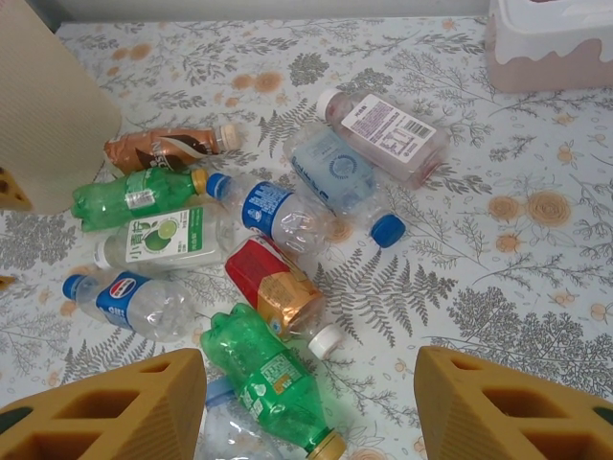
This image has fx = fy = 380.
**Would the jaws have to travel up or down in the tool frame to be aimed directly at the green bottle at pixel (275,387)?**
In gripper coordinates, pointing straight at the green bottle at pixel (275,387) requires the gripper to move down.

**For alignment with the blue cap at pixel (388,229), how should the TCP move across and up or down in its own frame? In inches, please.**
The sideways and vertical offset from the gripper's axis to the blue cap at pixel (388,229) is 3.0 in to the right and 3.5 in down.

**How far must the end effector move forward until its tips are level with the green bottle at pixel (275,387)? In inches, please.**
The green bottle at pixel (275,387) is 5.9 in ahead.

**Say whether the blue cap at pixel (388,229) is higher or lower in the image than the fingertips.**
In the image, the blue cap at pixel (388,229) appears higher than the fingertips.

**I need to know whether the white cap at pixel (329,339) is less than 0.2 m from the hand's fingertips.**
nope

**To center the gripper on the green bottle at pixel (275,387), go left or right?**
left

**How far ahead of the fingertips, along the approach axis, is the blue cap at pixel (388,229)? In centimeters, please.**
About 25.8 cm, forward only.

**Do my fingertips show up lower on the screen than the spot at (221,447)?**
Nope.

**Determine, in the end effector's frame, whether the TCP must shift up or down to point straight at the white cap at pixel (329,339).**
In the gripper's frame, the vertical direction toward the white cap at pixel (329,339) is down.

